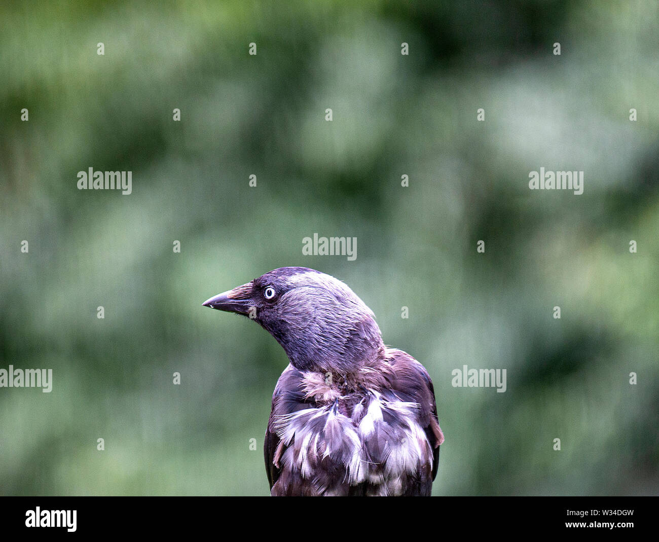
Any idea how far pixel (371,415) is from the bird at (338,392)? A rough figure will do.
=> It's about 0.02 metres.
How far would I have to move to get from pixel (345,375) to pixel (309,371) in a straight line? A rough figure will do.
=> About 0.02 metres.
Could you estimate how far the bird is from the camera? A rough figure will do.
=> Its depth is about 0.48 metres.
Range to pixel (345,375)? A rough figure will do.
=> Around 0.47 metres.
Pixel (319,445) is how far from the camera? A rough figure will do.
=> 0.48 metres or so.
